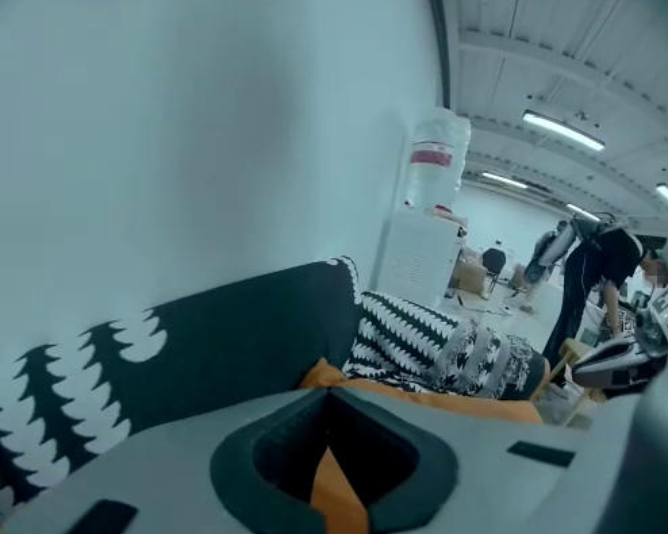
### Depth of the surface at (x=425, y=145) from the viewer in cm? Leave out the unit.
82.0

### Along the viewing direction, how far away is the surface at (x=371, y=154) in cm? Leave out the unit.
61.5

### Which sits further from the lens, the surface at (x=145, y=349) or the surface at (x=478, y=133)?
surface at (x=478, y=133)

### How far apart, point to point, are the surface at (x=371, y=154) and the surface at (x=425, y=145) in cm? Leave out the unit.
40.4

### Depth of the surface at (x=498, y=193) from the viewer in cm? Leave out the unit.
487.0

### Estimate the camera's range to the surface at (x=348, y=241). Use cm. Leave out the unit.
63.3

### Depth of the surface at (x=498, y=308) from the viewer in cm? Leave out the unit.
296.0

### Estimate the distance that separates the surface at (x=478, y=133) and the surface at (x=498, y=308). Use cm. Leave out the unit.
340.4

